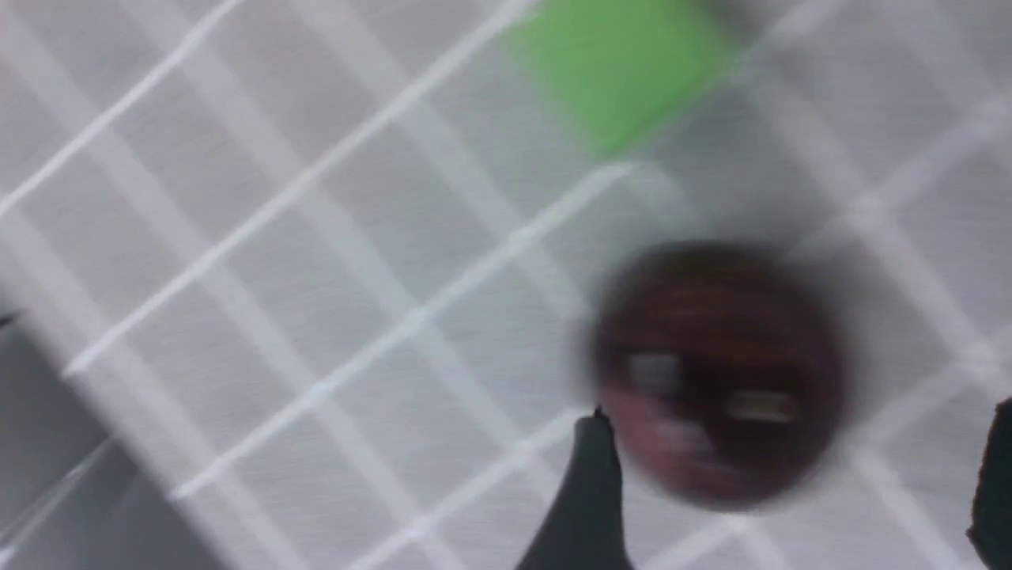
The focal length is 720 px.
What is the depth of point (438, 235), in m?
0.201
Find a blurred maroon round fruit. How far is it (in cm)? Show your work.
Location: (715, 373)
Endpoints: (613, 295), (822, 454)
Size in pixels = √((822 − 613)² + (454 − 295)²) = 263 px
Actual size ≈ 5.6 cm
Distance = focal length × actual size ÷ size in pixels = 720 × 5.6 ÷ 263 = 15.3 cm
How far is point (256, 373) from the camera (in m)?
0.208
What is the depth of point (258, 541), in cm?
21.4
